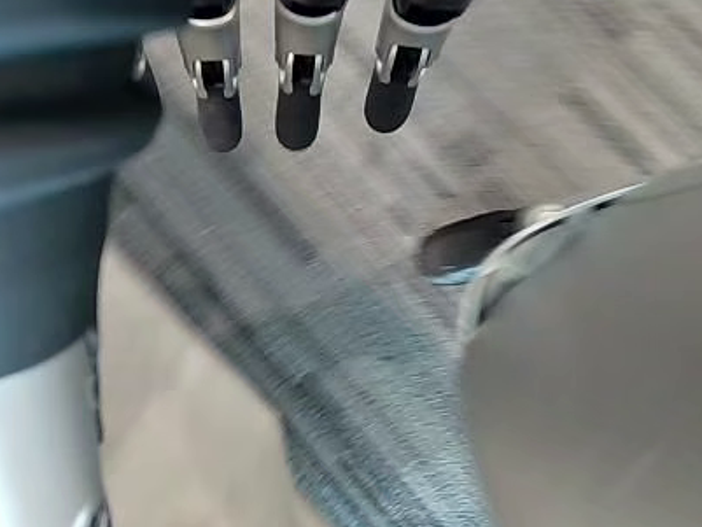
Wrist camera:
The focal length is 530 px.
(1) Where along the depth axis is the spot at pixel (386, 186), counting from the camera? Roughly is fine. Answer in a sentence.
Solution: The camera is separated from the spot at pixel (386, 186) by 64 cm.
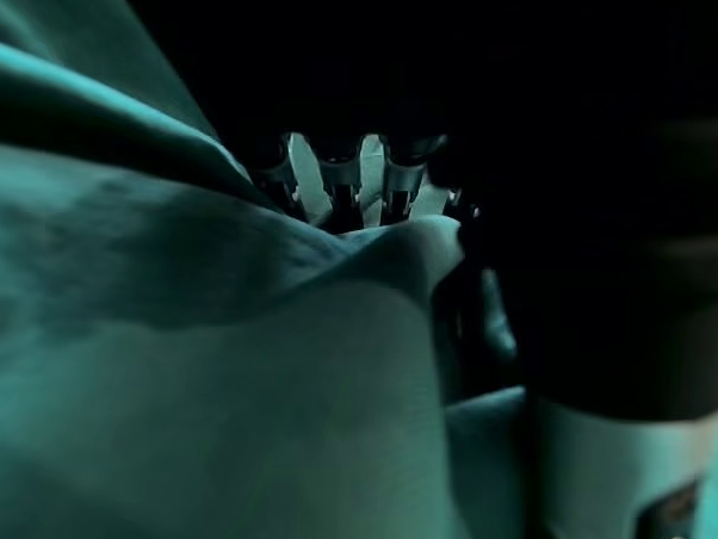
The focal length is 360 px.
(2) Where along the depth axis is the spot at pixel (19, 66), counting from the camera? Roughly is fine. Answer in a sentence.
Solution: The camera is separated from the spot at pixel (19, 66) by 7 cm.
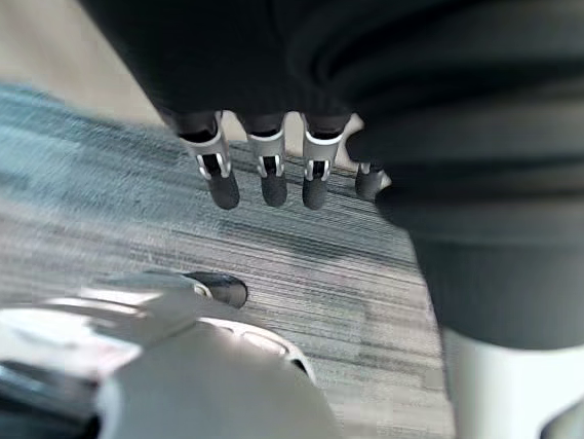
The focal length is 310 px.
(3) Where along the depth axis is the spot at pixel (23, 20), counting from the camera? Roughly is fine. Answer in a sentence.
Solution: The camera is separated from the spot at pixel (23, 20) by 24 cm.
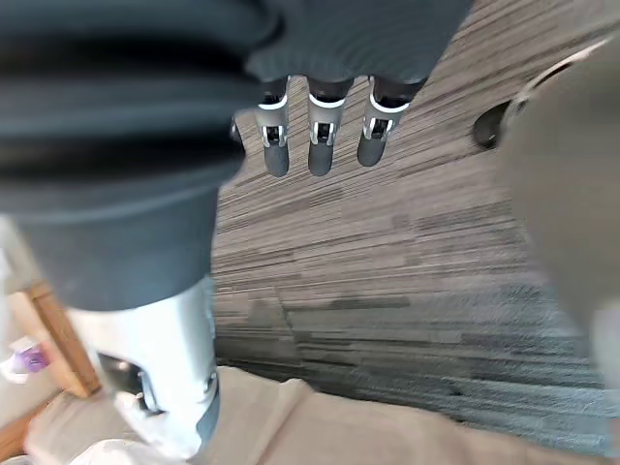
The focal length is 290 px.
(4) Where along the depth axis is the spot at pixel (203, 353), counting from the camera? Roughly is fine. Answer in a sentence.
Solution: The camera is separated from the spot at pixel (203, 353) by 9 cm.
